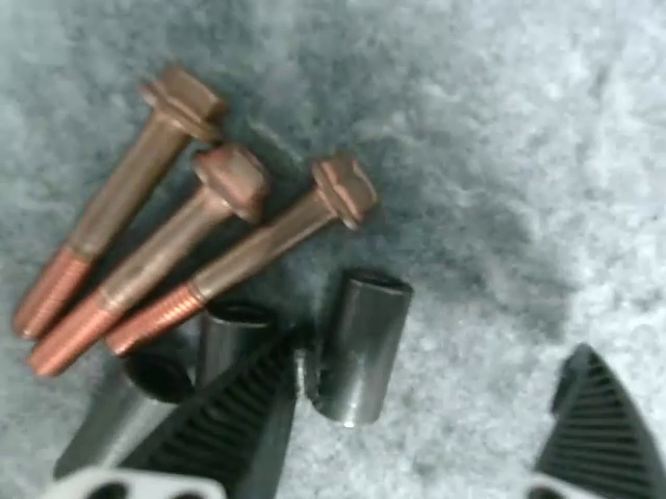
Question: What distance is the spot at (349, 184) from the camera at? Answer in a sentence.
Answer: Along the camera's viewing axis, the spot at (349, 184) is 10.5 cm out.

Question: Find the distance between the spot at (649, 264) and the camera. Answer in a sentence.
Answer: The distance from the camera to the spot at (649, 264) is 12.1 cm.

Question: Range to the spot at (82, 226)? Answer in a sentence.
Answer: The distance from the camera to the spot at (82, 226) comes out to 11.0 cm.

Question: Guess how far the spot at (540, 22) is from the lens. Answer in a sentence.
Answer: The z-distance from the camera to the spot at (540, 22) is 11.1 cm.

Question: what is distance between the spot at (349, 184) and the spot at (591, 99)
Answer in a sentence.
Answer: Taking depth into account, the spot at (349, 184) and the spot at (591, 99) are 6.3 cm apart.

